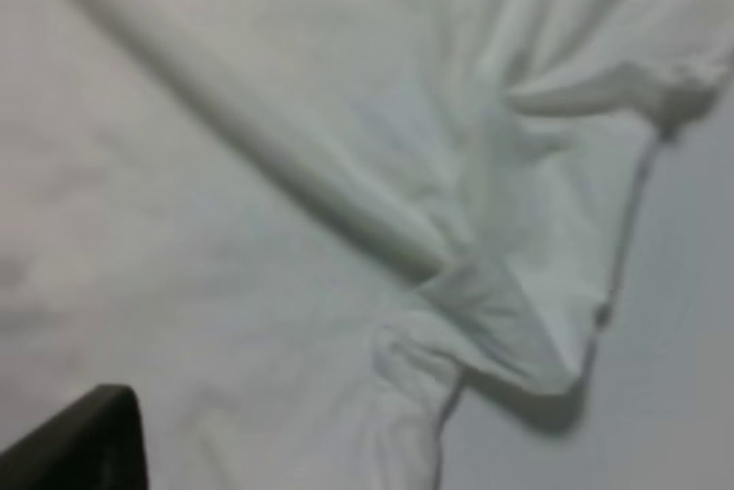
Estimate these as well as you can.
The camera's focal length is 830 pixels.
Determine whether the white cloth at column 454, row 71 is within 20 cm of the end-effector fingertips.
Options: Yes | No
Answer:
No
